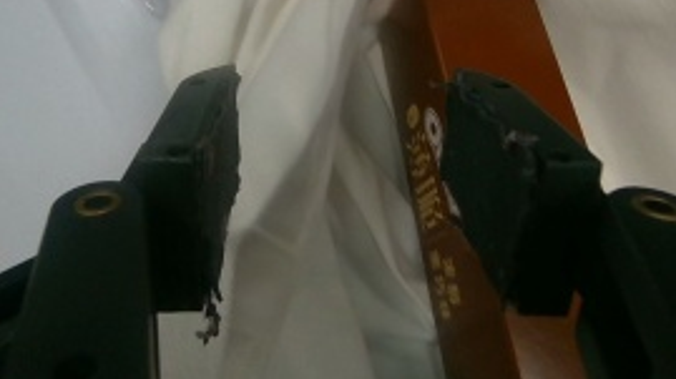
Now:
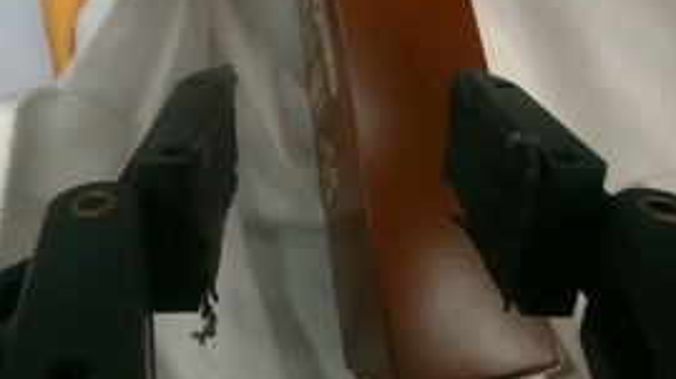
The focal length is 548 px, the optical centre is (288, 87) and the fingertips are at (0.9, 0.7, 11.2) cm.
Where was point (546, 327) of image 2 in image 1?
out of view
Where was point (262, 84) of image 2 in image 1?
[371, 200]
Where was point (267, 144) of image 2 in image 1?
[379, 258]
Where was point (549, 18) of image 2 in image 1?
[638, 133]
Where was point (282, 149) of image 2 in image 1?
[394, 263]
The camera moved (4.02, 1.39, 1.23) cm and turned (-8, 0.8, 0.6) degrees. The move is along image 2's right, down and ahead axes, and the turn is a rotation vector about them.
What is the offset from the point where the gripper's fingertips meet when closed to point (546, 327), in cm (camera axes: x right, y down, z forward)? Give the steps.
Same point in image 1: out of view, so can't triangulate
Estimated depth: about 15.3 cm
Right of the camera = (x - centre x) * depth / focal length = (546 - 288) * 15.3 / 548 = 7.2 cm
Down from the camera = (y - centre y) * depth / focal length = (327 - 87) * 15.3 / 548 = 6.7 cm
Offset = (right, down, depth) - fingertips = (7.2, 6.7, 15.3) - (0.9, 0.7, 11.2) = (6.3, 6.0, 4.1) cm
Between the fingers? no
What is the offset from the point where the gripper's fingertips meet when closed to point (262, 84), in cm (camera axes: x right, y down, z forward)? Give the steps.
Same point in image 1: (371, 200)
Lens distortion: small
With the camera's turn undone = (371, 200) rotated by (8, -0.8, -0.6) degrees = (362, 121)
Shift in x = 362 - 262 = 100 px
Pixels from centre = 362 - 288 = 74 px
Depth = (focal length * move right - pixels from centre * move ahead) / shift = (548 * 4.02 - 74 * 1.23) / 100 = (2202.96 - 91.02) / 100 = 2111.94 / 100 = 21.1 cm
Right of the camera = (x - centre x) * depth / focal length = (262 - 288) * 21.1 / 548 = -1.0 cm
Down from the camera = (y - centre y) * depth / focal length = (84 - 87) * 21.1 / 548 = -0.1 cm
Offset = (right, down, depth) - fingertips = (-1.0, -0.1, 21.1) - (0.9, 0.7, 11.2) = (-1.9, -0.8, 9.9) cm
Between the fingers? no
